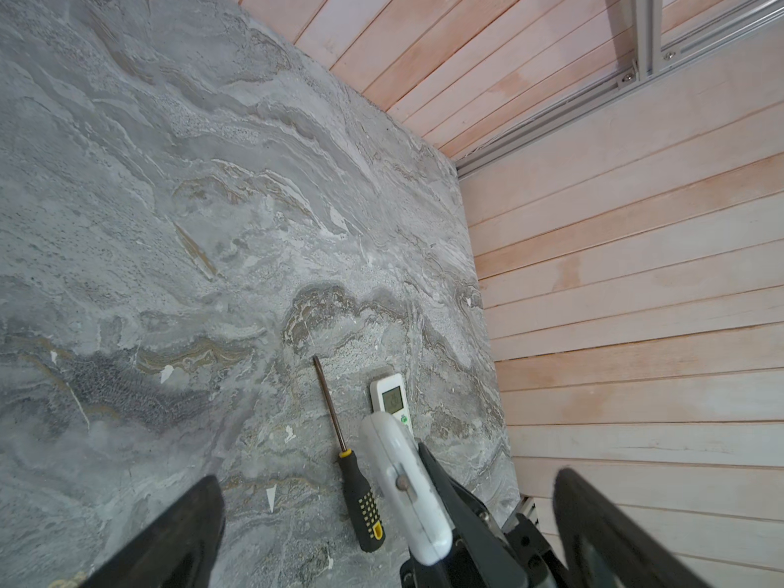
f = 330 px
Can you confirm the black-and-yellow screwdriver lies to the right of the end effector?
no

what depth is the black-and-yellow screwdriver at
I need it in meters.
about 0.335 m

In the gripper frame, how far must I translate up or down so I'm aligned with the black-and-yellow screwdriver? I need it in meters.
down: 0.229 m

